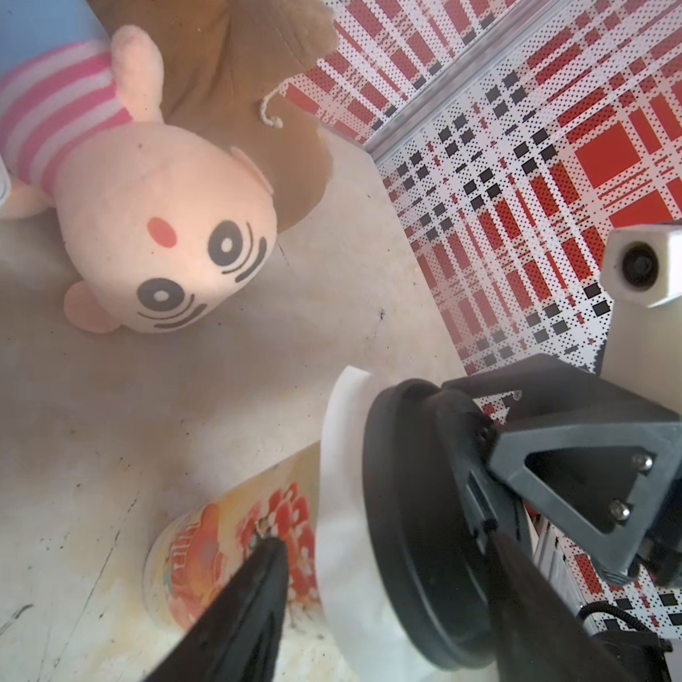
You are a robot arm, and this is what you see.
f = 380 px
the brown plush distance to camera: 25.0 centimetres
the brown plush height off gripper centerline, wrist view: 13.4 centimetres up
lateral correction for the brown plush: Left
